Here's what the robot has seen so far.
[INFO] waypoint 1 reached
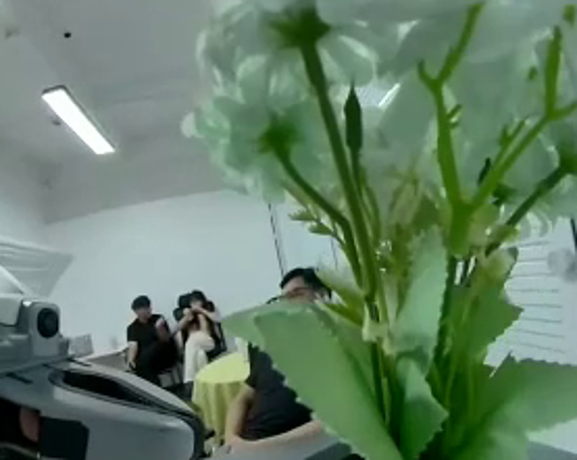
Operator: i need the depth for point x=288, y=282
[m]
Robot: 1.26 m
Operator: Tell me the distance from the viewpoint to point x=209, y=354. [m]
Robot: 3.71 m
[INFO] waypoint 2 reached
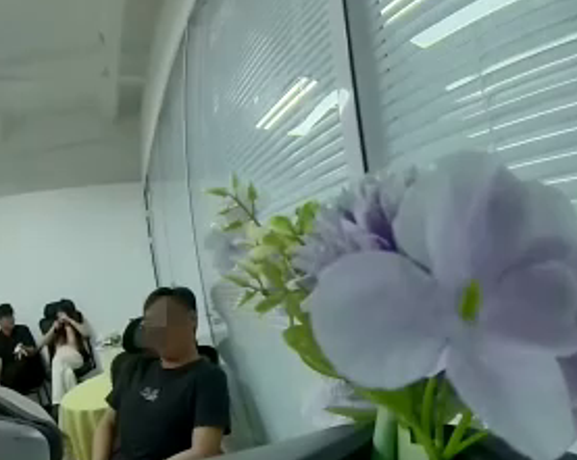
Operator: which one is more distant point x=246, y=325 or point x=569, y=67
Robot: point x=246, y=325
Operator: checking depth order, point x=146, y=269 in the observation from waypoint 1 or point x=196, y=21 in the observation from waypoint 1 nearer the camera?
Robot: point x=196, y=21 in the observation from waypoint 1
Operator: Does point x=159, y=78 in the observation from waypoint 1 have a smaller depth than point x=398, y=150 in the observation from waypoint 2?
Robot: no
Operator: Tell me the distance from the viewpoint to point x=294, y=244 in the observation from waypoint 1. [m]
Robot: 2.49 m
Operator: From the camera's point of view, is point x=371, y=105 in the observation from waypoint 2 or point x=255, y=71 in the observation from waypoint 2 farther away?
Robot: point x=255, y=71 in the observation from waypoint 2
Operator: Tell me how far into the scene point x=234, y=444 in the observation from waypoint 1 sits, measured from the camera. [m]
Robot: 0.87 m
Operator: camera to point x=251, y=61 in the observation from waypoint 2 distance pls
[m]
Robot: 0.74 m
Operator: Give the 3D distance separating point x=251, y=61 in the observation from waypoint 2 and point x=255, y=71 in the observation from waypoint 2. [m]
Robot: 0.05 m
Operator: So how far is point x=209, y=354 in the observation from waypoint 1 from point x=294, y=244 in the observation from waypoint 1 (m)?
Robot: 2.06 m
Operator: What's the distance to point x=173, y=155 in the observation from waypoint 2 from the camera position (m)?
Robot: 1.73 m
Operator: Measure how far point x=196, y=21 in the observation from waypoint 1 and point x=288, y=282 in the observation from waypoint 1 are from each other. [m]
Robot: 2.46 m
